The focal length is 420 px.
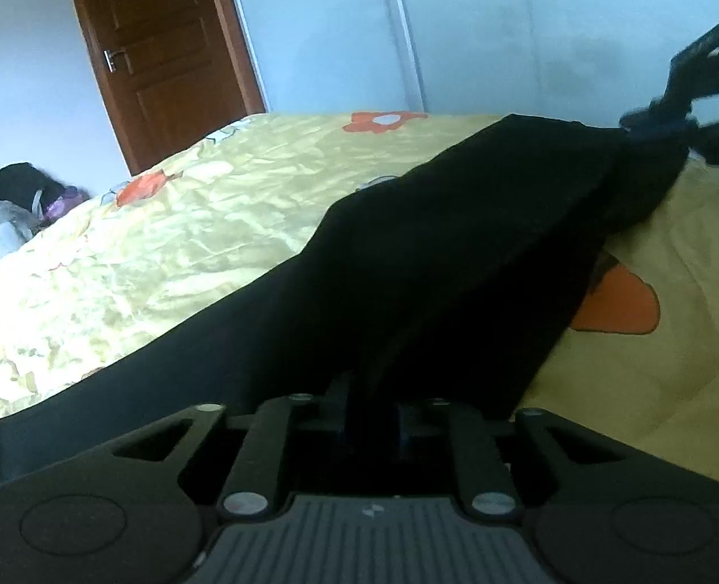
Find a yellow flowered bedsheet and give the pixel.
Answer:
(149, 241)

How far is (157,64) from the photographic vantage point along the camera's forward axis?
6.292ft

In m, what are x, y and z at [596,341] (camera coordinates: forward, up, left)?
(0.160, -0.021, -0.101)

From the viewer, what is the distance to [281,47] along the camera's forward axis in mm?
1136

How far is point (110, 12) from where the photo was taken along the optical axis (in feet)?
5.31

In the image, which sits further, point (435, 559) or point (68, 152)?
point (68, 152)

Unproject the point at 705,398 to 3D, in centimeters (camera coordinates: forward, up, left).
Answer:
(11.9, -4.2, -13.3)

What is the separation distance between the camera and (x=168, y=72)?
6.482 feet

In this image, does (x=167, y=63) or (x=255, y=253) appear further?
(x=167, y=63)

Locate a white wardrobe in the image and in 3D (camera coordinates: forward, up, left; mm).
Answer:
(490,3), at (590, 504, -225)

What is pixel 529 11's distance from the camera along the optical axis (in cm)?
54.6

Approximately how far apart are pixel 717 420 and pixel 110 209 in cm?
60.8

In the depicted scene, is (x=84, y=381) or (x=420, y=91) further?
(x=420, y=91)

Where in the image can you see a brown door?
(161, 32)

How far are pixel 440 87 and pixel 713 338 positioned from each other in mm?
790

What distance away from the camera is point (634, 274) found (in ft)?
0.59

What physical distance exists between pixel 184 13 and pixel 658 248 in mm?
2580

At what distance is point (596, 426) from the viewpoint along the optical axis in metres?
0.13

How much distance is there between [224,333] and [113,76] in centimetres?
234.4

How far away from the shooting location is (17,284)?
38.5cm
